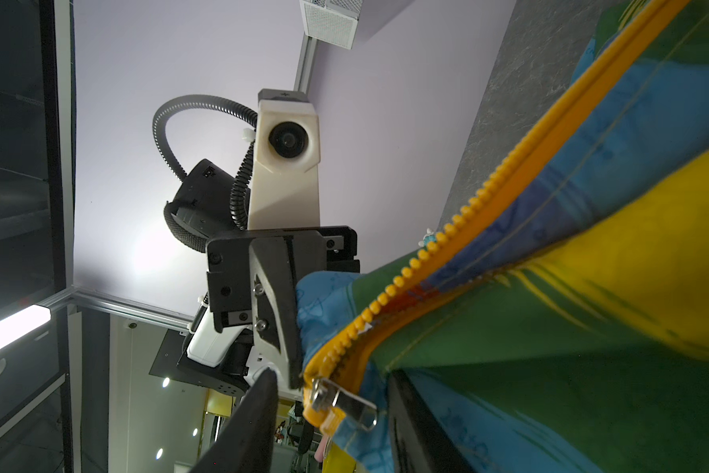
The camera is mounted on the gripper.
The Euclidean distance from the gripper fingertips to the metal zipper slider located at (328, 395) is 0.004 m.
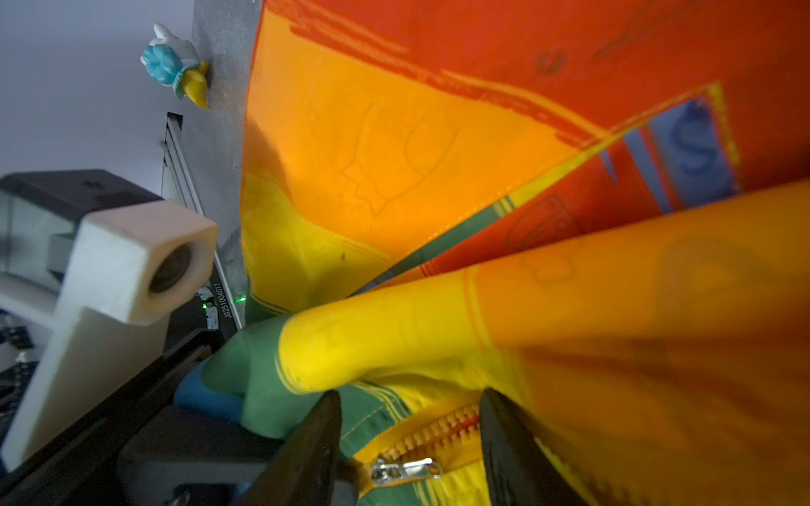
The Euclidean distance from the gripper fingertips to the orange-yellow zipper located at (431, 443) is 0.017 m.
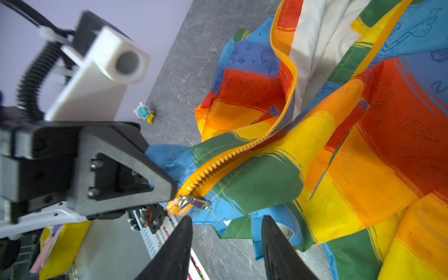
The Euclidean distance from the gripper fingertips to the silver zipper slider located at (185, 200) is 0.040 m.
